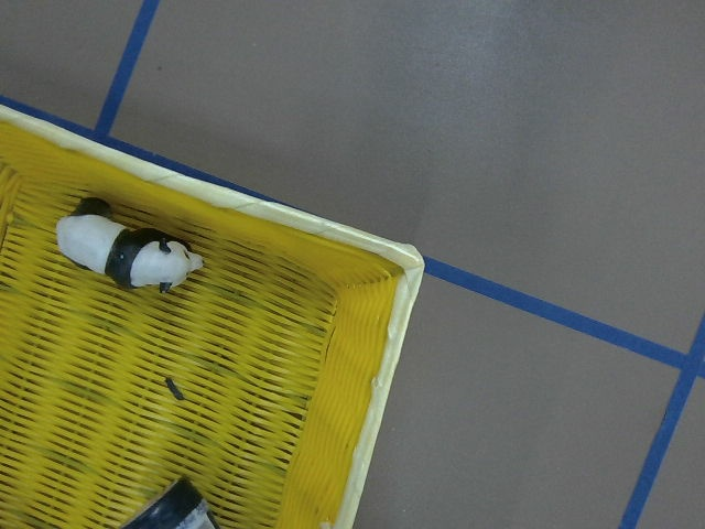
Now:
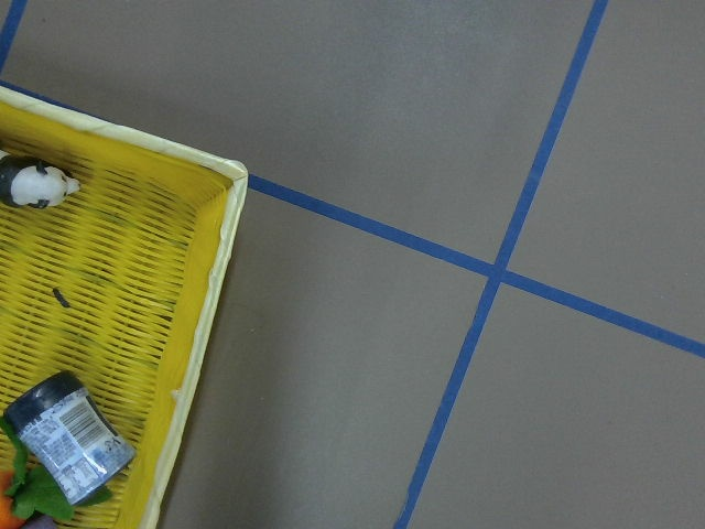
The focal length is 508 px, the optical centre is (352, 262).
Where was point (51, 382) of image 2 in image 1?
[170, 498]
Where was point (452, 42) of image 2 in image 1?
[637, 85]
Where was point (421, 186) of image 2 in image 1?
[599, 259]
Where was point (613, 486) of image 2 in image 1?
out of view
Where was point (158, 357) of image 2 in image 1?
[285, 462]
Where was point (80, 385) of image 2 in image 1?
[198, 495]
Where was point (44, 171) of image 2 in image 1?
[167, 248]
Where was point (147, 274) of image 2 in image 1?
[275, 364]
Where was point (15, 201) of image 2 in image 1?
[134, 283]
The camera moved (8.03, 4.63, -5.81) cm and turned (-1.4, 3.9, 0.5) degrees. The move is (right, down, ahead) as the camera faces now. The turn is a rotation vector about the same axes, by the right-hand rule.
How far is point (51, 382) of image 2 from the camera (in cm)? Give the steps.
Match in image 1: (170, 498)
Lens distortion: small
With the camera's turn undone = (170, 498) rotated by (1.4, -3.9, -0.5) degrees = (134, 491)
Parallax in y = 491 - 382 = 109 px
Pixels from centre = 491 - 262 = 229 px
Depth = (focal length · move down - pixels from centre · move ahead) / parallax = (508 · 4.63 - 229 · (-5.81)) / 109 = (2352.04 - (-1330.49)) / 109 = 3682.53 / 109 = 33.8 cm
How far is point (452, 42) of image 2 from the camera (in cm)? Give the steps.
Match in image 1: (637, 85)
Lens distortion: small
With the camera's turn undone = (637, 85) rotated by (1.4, -3.9, -0.5) degrees = (594, 75)
Parallax in x = 594 - 452 = 142 px
Pixels from centre = 594 - 352 = 242 px
Depth = (focal length · move right - pixels from centre · move ahead) / parallax = (508 · 8.03 - 242 · (-5.81)) / 142 = (4079.24 - (-1406.02)) / 142 = 5485.26 / 142 = 38.6 cm
